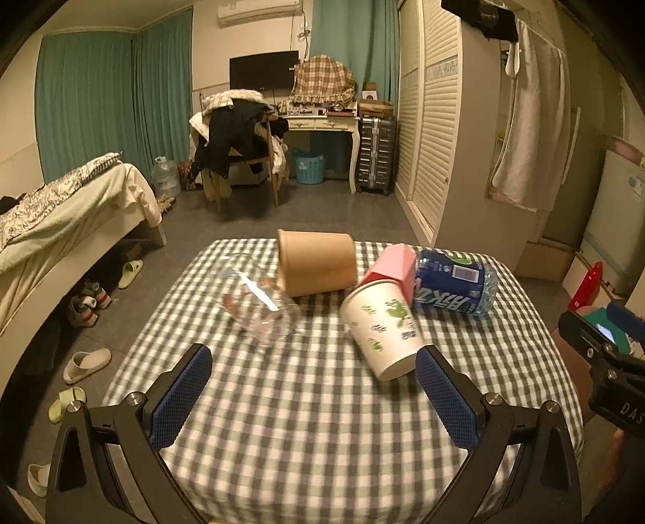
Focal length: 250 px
one word, left or right: which side of the brown paper cup located at (317,263) is the blue bottle on in the picture? Answer: right
Given a maximum jaw aperture of 0.13 m, is the brown paper cup located at (317,263) too wide to be grasped between the jaws? Answer: no
the move from the brown paper cup located at (317,263) to the white paper cup located at (375,312) in camera left/right, up/down, forward/back? I need it in m. Answer: 0.052 to the right; 0.047 down; 0.060 back
